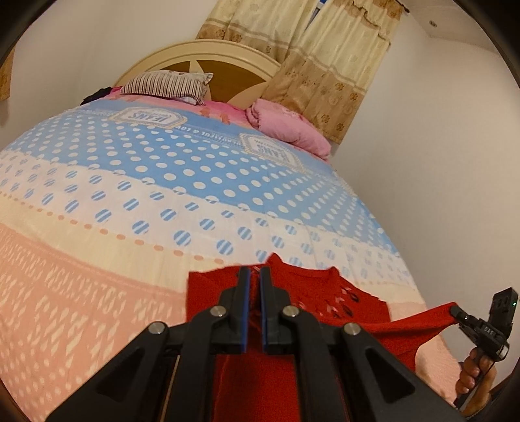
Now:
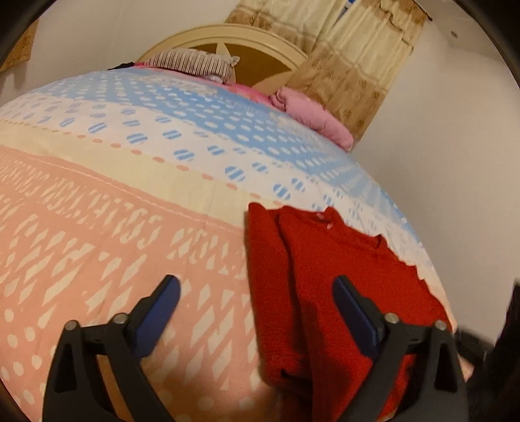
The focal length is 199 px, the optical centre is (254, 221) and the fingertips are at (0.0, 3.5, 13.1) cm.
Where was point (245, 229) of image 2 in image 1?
[185, 293]
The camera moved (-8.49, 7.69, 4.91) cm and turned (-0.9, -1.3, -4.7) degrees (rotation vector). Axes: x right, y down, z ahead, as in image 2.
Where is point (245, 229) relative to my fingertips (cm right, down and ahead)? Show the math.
In image 1: (185, 293)
Lens distortion: too large to triangulate
Depth ≈ 19.8 cm
Right of the camera = (x - centre x) * depth / focal length = (245 - 254) * 19.8 / 199 = -0.9 cm
Down from the camera = (y - centre y) * depth / focal length = (229 - 221) * 19.8 / 199 = 0.8 cm
From the fingertips = (right, down, depth) - fingertips = (-0.9, 0.8, 19.8) - (0.0, 3.5, 13.1) = (-0.9, -2.7, 6.7) cm
Between the fingers? no
